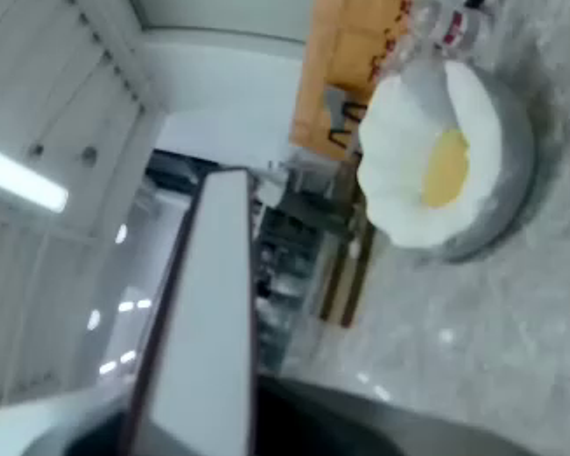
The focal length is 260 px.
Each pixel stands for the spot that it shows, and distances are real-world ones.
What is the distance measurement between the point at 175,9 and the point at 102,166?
1767 millimetres

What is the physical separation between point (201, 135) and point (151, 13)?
181.2 centimetres

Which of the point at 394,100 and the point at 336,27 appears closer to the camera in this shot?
the point at 394,100

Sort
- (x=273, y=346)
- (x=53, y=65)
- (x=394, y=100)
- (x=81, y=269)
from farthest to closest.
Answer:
(x=273, y=346) > (x=81, y=269) > (x=53, y=65) > (x=394, y=100)

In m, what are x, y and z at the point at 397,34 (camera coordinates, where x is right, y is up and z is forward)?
(0.722, 1.137, 1.413)

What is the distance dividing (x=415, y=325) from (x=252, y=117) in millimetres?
2604

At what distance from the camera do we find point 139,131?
9.367ft

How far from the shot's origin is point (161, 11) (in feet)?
6.078

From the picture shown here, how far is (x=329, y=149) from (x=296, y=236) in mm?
1215

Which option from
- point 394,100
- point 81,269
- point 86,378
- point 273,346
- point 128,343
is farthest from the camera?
point 128,343

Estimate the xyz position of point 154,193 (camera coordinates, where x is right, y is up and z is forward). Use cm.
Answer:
(-399.6, 116.7, 752.6)

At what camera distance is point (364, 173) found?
145.7 cm

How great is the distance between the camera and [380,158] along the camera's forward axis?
4.619 feet

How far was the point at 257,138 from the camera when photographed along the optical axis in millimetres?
3350

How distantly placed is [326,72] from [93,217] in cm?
274.2

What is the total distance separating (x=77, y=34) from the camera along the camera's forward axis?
5.004 ft

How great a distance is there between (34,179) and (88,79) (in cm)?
123.1

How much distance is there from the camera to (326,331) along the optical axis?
8.498ft

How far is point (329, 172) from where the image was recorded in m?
3.313

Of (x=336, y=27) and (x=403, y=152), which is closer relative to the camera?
(x=403, y=152)

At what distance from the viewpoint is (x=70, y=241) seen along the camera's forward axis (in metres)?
2.136

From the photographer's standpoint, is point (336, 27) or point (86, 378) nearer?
point (336, 27)

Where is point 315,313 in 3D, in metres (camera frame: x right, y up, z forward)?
(0.319, -0.828, 2.558)
